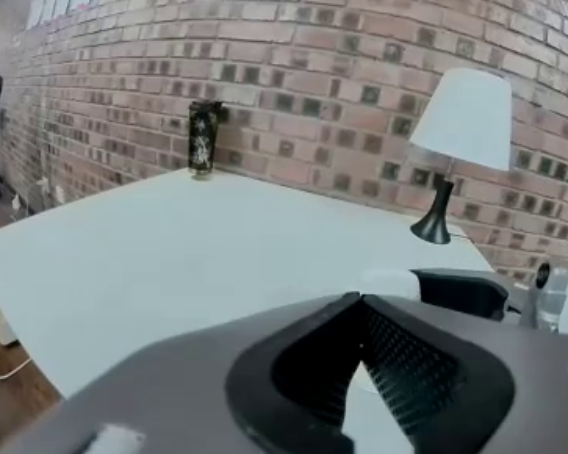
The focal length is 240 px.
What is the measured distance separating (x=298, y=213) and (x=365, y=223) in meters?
0.156

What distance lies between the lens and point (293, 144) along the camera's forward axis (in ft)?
2.071

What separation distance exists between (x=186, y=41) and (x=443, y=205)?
0.898m

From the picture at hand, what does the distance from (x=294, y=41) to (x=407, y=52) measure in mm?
303

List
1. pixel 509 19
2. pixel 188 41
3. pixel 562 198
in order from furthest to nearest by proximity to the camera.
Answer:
pixel 188 41, pixel 562 198, pixel 509 19

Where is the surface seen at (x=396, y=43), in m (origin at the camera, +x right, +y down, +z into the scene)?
(0.253, -0.456, 0.425)

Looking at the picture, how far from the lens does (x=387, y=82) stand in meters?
0.475

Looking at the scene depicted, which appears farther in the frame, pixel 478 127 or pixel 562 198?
pixel 562 198

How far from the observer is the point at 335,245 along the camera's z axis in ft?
1.405

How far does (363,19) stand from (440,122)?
366mm

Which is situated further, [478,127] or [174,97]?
[174,97]

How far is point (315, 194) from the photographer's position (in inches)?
25.76

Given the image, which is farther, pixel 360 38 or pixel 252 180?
pixel 252 180

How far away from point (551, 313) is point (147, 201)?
0.602 meters

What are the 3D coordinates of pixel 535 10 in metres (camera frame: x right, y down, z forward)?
(0.629, -0.571, 0.217)

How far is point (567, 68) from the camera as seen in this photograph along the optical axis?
0.788 feet

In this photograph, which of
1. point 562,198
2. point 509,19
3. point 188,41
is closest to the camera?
point 509,19

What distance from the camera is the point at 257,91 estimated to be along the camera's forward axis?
61.1 centimetres

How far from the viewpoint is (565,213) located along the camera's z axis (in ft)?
1.296

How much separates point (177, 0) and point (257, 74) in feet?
1.460

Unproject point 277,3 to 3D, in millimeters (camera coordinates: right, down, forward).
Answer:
(-63, -600, 493)

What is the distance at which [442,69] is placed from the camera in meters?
0.407

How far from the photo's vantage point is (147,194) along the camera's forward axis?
0.521 metres
